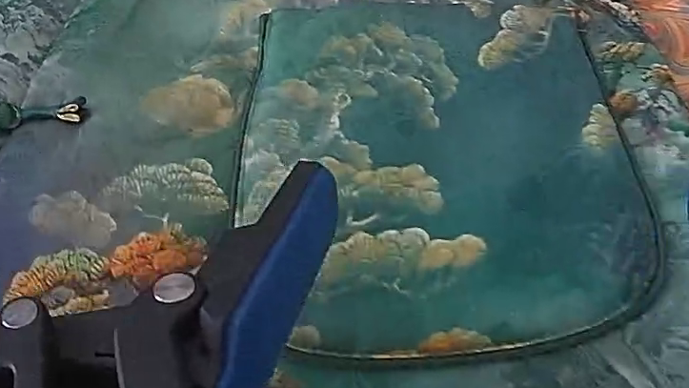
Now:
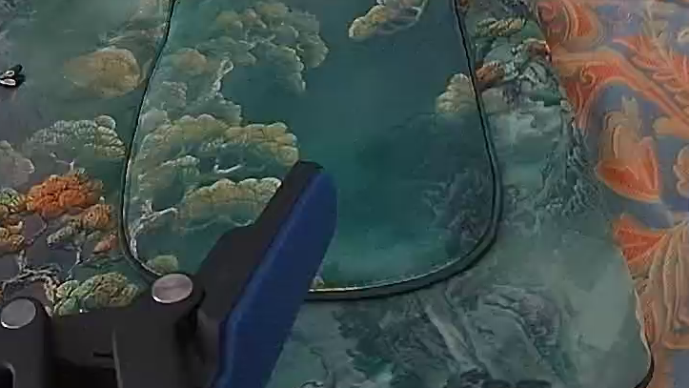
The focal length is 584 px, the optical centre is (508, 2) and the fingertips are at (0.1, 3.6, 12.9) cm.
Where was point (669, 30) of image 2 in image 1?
out of view
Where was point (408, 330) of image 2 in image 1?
[593, 384]
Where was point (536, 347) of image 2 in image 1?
out of view
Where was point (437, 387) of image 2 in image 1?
out of view
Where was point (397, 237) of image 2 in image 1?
[566, 287]
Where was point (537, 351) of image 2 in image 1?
out of view
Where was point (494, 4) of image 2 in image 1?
[610, 26]
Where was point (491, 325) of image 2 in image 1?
[678, 369]
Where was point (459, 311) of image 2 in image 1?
[645, 358]
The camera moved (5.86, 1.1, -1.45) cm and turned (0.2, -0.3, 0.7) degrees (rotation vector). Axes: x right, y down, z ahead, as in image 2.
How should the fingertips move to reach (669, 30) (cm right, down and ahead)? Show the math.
Same point in image 1: out of view, so can't triangulate
Depth by eye ≈ 32.1 cm
Right of the camera ≈ 9.1 cm
Down from the camera ≈ 1.6 cm
From the fingertips = (right, down, depth) - fingertips = (9.1, 1.6, 32.1) - (0.1, 3.6, 12.9) = (9.0, -2.0, 19.2) cm
Between the fingers? no
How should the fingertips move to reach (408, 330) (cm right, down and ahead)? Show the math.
Same point in image 1: (593, 384)
Lens distortion: too large to triangulate
Depth by eye ≈ 16.0 cm
Right of the camera ≈ -3.1 cm
Down from the camera ≈ 10.3 cm
From the fingertips = (right, down, depth) - fingertips = (-3.1, 10.3, 16.0) - (0.1, 3.6, 12.9) = (-3.2, 6.7, 3.1) cm
Between the fingers? no
